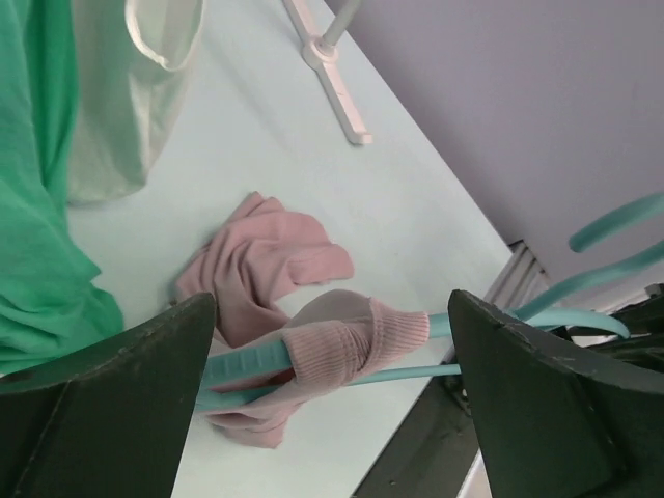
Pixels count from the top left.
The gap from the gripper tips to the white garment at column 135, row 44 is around 9.6 in.
